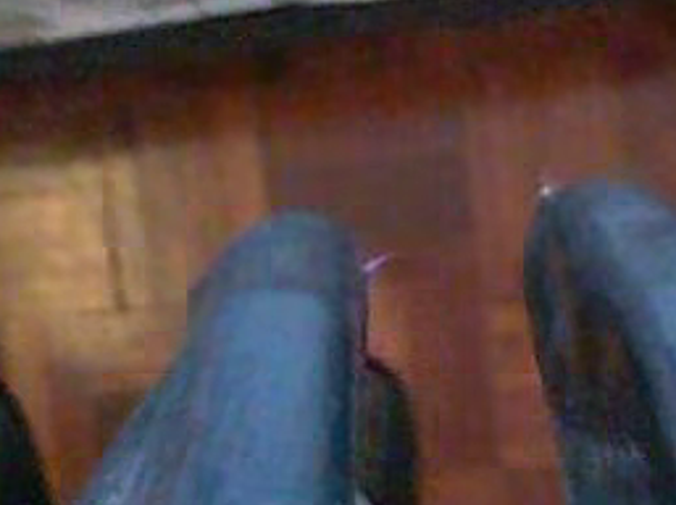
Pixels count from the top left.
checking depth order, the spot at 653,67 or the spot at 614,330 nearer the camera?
The spot at 614,330.

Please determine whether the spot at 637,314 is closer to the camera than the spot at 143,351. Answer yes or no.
Yes.

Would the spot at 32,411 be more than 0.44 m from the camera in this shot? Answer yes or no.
Yes.

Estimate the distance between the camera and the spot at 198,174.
0.700 m.

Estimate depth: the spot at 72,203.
0.705 m.

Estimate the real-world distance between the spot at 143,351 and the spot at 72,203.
0.106 m.

